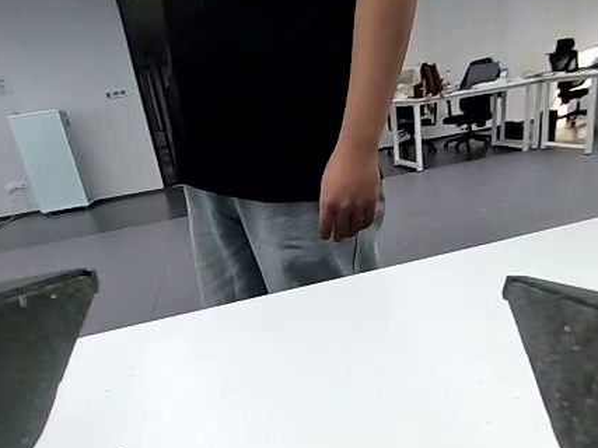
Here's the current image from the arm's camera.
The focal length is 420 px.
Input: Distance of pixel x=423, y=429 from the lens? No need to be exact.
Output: Looks like 24 cm.
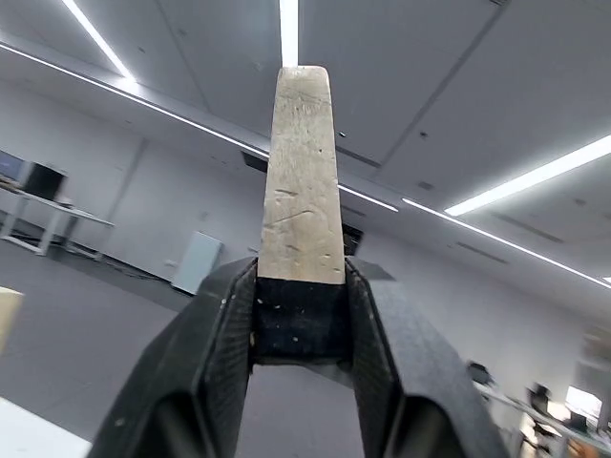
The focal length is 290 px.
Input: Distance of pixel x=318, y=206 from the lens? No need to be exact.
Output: Looks like 11 cm.
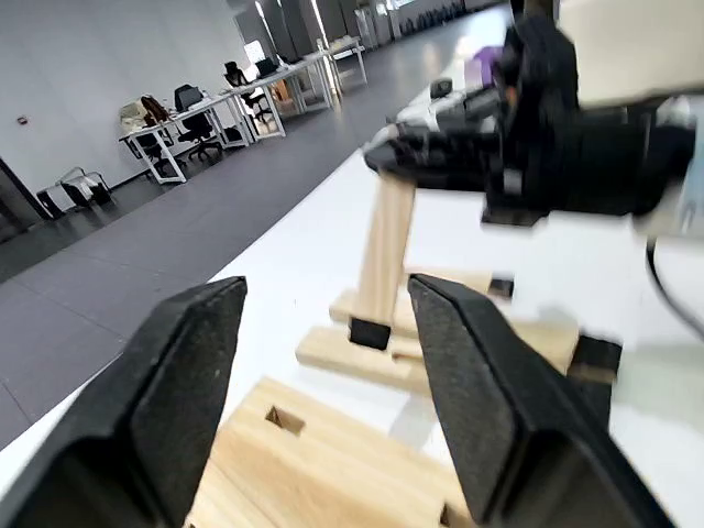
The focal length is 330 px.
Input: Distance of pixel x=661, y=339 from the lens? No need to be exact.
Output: Looks like 25 cm.
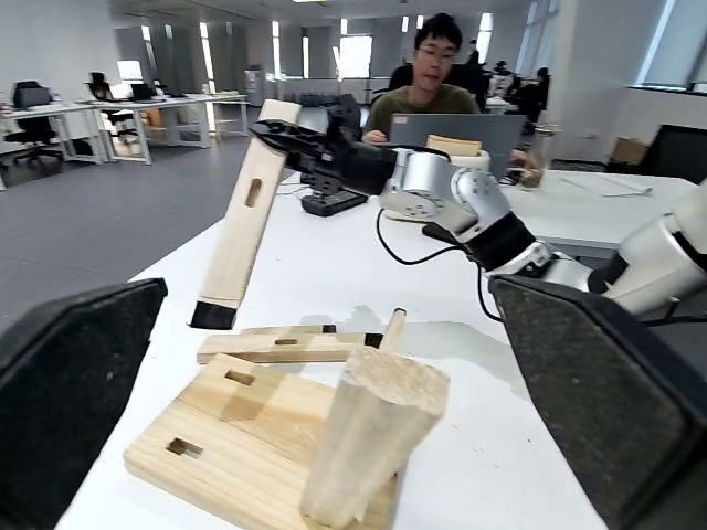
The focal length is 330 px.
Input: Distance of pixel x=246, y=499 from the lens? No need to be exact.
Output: Looks like 25 cm.
